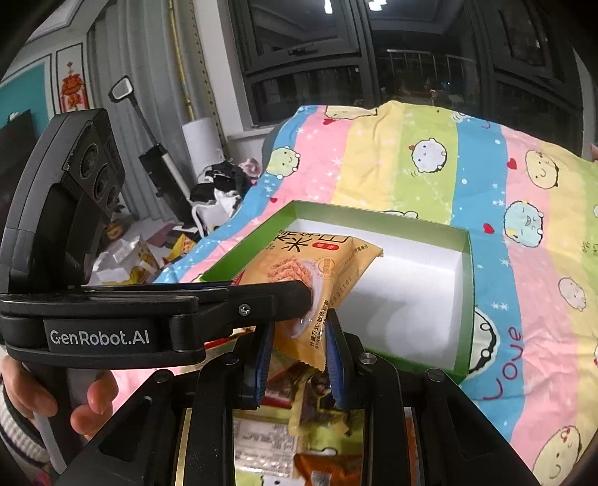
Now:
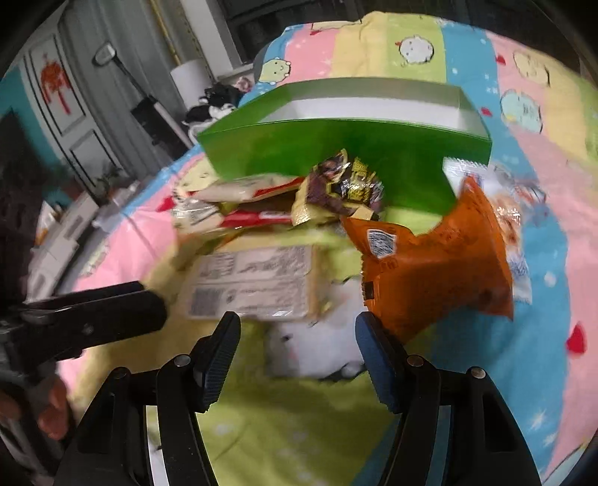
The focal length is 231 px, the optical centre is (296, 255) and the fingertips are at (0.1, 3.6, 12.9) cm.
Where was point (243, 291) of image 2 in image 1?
[246, 454]
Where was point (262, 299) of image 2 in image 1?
[261, 463]
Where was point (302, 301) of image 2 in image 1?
[290, 469]
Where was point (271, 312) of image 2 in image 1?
[267, 473]
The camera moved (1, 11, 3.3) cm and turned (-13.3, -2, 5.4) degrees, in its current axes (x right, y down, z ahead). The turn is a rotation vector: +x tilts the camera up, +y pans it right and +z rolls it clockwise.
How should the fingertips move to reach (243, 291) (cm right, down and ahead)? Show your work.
Same point in image 1: (246, 454)
Lens distortion: too large to triangulate
Depth by eye ≈ 13.8 cm
Right of the camera = (x - centre x) * depth / focal length = (243 - 296) * 13.8 / 231 = -3.2 cm
Down from the camera = (y - centre y) * depth / focal length = (291 - 255) * 13.8 / 231 = 2.2 cm
Offset = (right, down, depth) - fingertips = (-3.2, 2.2, 13.8) - (0.1, 3.6, 12.9) = (-3.3, -1.4, 0.9) cm
If I closed now, would that point be between the fingertips? maybe
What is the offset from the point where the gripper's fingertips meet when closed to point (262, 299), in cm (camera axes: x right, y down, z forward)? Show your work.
Same point in image 1: (261, 463)
Lens distortion: too large to triangulate
Depth by eye ≈ 13.1 cm
Right of the camera = (x - centre x) * depth / focal length = (262 - 296) * 13.1 / 231 = -1.9 cm
Down from the camera = (y - centre y) * depth / focal length = (299 - 255) * 13.1 / 231 = 2.5 cm
Offset = (right, down, depth) - fingertips = (-1.9, 2.5, 13.1) - (0.1, 3.6, 12.9) = (-2.0, -1.1, 0.2) cm
If I closed now, would that point be between the fingertips? maybe
